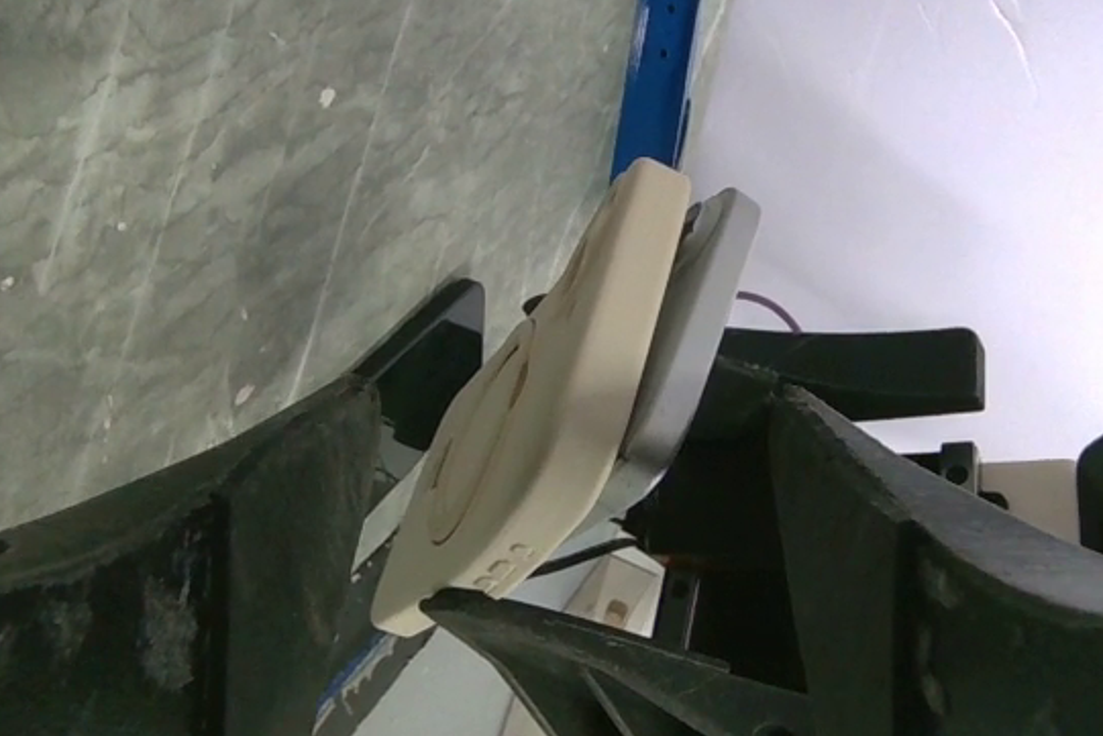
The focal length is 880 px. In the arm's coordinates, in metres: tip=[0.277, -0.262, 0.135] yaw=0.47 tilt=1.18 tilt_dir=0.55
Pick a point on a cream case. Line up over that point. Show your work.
Cream case: pixel (551, 390)
Where the gripper would land: (571, 396)
Error right in the image ≈ 0.000 m
Error up in the image ≈ -0.001 m
Image right, in the arm's axes = (cos(yaw), sin(yaw)) = (cos(0.47), sin(0.47)) = (0.892, 0.453)
Image up, in the arm's axes = (-sin(yaw), cos(yaw)) = (-0.453, 0.892)
Move = error right * image right + error up * image up = 0.000 * (0.892, 0.453) + (-0.001) * (-0.453, 0.892) = (0.000, -0.001) m
Goal = tip + move = (0.277, -0.262) + (0.000, -0.001) = (0.277, -0.263) m
Distance to move = sqrt(0.000^2 + (-0.001)^2) = 0.001 m
Lined up before moving (within 0.02 m)? 0.001 < 0.02, so yes
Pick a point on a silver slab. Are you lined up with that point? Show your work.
Silver slab: pixel (704, 310)
Where the gripper would land: (571, 396)
Error right in the image ≈ 0.021 m
Error up in the image ≈ 0.007 m
Image right, in the arm's axes = (cos(yaw), sin(yaw)) = (cos(0.47), sin(0.47)) = (0.892, 0.453)
Image up, in the arm's axes = (-sin(yaw), cos(yaw)) = (-0.453, 0.892)
Move = error right * image right + error up * image up = 0.021 * (0.892, 0.453) + 0.007 * (-0.453, 0.892) = (0.016, 0.016) m
Goal = tip + move = (0.277, -0.262) + (0.016, 0.016) = (0.293, -0.246) m
Distance to move = sqrt(0.016^2 + 0.016^2) = 0.023 m
Lined up (within 0.02 m)? 0.023 >= 0.02, so no
